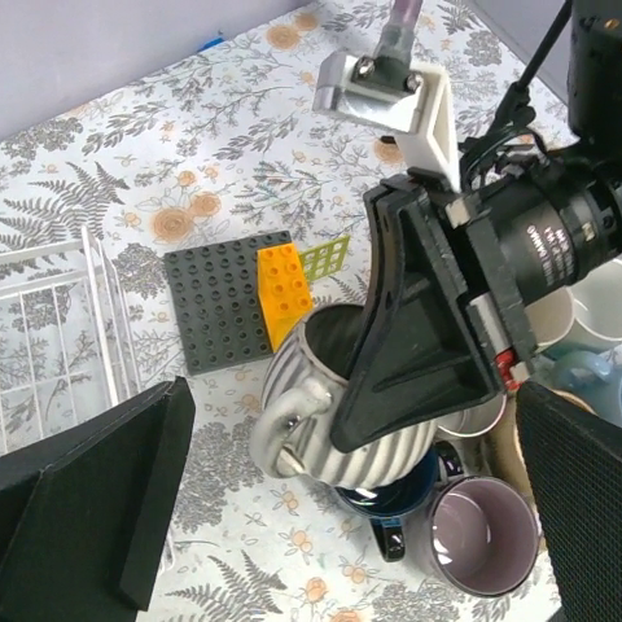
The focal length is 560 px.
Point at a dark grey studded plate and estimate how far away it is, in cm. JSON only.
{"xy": [209, 271], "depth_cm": 55.6}
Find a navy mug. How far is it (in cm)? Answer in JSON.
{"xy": [389, 502], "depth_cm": 44.4}
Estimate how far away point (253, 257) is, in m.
0.567
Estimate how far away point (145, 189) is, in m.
0.585
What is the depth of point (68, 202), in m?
0.565
